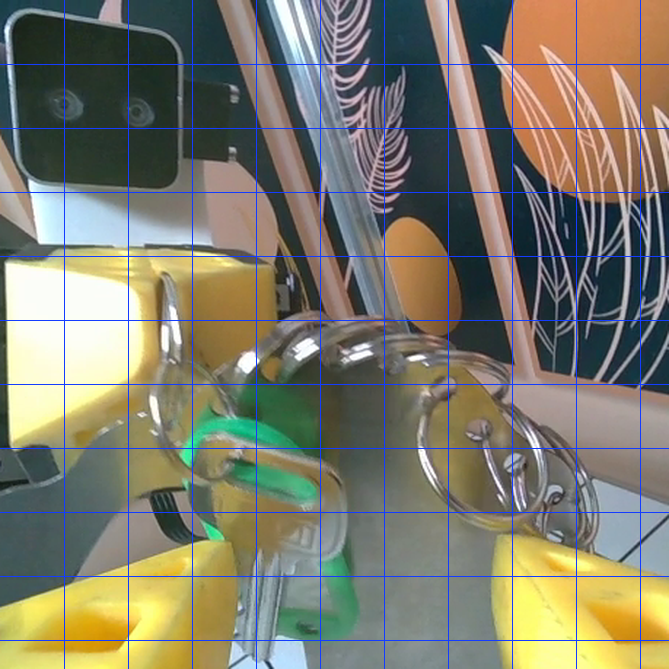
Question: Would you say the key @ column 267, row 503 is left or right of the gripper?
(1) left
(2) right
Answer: 1

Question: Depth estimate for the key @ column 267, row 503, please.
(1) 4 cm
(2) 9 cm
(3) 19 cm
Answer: 2

